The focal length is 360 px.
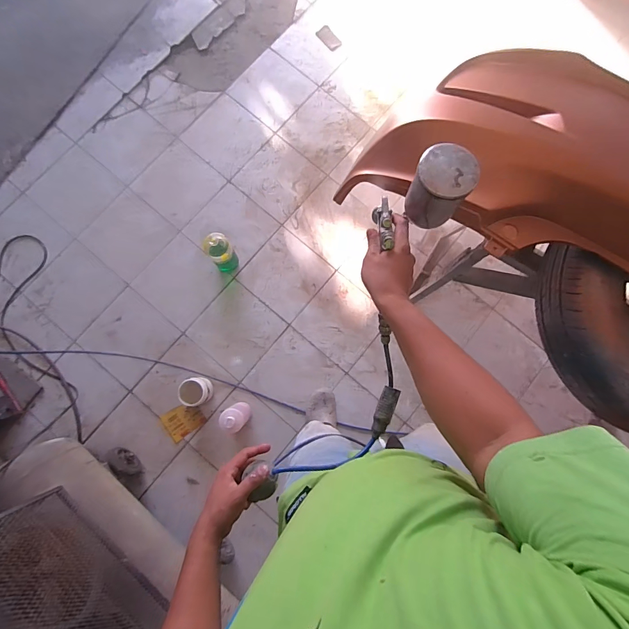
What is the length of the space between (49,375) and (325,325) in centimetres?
114.4

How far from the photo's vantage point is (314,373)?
4.887ft

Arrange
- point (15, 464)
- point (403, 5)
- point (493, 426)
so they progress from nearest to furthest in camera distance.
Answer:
point (493, 426) → point (15, 464) → point (403, 5)

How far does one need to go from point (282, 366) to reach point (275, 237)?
560mm

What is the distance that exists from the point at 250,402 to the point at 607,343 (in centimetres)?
116.9

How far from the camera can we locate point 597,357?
0.681 metres

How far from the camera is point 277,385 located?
1.477 metres

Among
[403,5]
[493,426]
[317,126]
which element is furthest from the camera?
[403,5]

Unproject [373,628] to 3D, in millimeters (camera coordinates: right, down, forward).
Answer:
(36, 193, 222)

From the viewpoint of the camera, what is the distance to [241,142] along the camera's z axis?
1.689 m

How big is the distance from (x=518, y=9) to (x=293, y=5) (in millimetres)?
1201

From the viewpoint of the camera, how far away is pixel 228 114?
172.2cm

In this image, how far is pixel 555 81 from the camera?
31.07 inches

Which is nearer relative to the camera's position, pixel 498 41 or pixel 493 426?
pixel 493 426

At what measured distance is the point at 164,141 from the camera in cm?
168.6

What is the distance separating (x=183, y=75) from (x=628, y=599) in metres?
2.208

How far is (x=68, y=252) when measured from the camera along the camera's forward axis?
1.554m

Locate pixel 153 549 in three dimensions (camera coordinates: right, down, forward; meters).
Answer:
(-0.505, 0.736, 1.131)

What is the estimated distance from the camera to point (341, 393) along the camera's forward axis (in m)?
1.482

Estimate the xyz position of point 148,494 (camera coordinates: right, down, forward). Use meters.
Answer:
(-0.640, 0.694, 1.390)

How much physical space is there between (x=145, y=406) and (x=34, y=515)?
25.25 inches

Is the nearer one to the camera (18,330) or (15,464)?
(15,464)

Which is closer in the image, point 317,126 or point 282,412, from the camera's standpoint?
point 282,412
